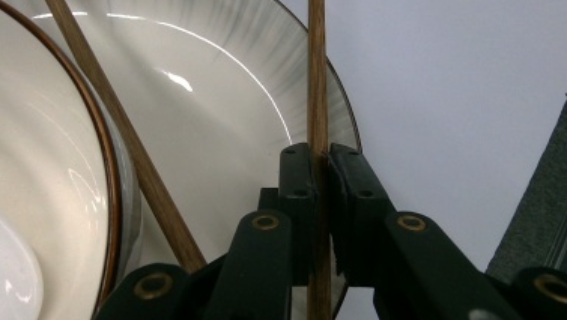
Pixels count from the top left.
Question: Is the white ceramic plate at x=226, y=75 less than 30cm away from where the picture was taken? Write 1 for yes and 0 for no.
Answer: 1

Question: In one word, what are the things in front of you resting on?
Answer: Table

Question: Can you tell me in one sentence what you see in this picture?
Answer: My black gripper is holding a thin wooden stick, like a chopstick, over some pale dishes, with a second similar stick lying to the left.

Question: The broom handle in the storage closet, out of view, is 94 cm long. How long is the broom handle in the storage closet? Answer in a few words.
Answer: It's 94 cm long.

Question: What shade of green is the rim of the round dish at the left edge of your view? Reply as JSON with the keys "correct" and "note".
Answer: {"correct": false, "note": "The rim of that dish is brown, not green."}

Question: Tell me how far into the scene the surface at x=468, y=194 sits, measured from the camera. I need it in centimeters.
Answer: 15.2

